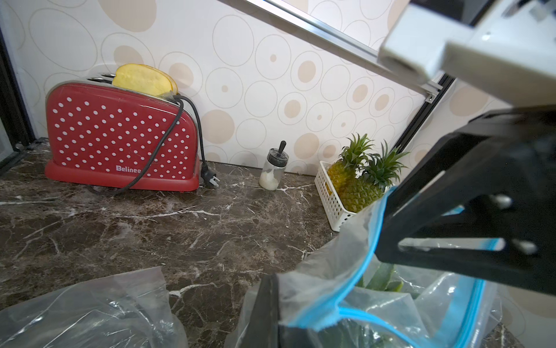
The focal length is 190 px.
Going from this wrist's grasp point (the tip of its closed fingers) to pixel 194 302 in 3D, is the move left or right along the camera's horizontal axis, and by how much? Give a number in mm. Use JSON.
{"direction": "left", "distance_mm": 130}

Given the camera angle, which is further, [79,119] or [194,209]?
[194,209]

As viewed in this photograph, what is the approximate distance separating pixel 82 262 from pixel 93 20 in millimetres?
448

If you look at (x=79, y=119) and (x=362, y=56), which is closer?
(x=79, y=119)

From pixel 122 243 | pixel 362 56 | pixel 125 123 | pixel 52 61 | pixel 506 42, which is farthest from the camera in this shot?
pixel 362 56

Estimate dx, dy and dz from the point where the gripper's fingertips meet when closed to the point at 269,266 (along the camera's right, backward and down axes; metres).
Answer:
(-0.013, -0.310, 0.131)

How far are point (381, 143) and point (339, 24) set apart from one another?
1.635 ft

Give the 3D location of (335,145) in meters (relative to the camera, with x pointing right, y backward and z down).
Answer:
(0.245, -0.790, -0.109)

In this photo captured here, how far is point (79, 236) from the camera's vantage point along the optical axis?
32.7cm

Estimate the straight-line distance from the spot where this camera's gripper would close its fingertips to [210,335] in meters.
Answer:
0.275

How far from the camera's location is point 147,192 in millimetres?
445

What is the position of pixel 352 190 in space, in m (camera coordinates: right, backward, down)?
(0.227, -0.575, 0.046)

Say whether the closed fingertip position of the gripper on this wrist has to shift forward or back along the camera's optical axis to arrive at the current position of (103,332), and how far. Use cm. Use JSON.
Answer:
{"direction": "forward", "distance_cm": 7.6}

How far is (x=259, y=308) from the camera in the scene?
7.2cm

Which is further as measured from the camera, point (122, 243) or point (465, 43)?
point (122, 243)

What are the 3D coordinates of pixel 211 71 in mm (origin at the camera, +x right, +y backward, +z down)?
(-171, -522, -256)

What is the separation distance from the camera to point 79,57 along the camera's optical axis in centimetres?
43.0

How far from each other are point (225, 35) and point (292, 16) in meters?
0.171

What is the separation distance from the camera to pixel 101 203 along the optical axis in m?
0.386

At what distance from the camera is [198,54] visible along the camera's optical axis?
1.613 feet

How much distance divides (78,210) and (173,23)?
0.417m

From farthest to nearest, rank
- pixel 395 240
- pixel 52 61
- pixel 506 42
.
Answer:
pixel 52 61 > pixel 395 240 > pixel 506 42

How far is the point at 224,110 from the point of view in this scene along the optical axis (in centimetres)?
58.9

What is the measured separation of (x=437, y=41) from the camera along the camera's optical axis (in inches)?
3.50

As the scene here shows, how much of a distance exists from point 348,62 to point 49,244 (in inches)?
31.10

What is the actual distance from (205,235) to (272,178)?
0.254 meters

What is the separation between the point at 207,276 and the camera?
349 mm
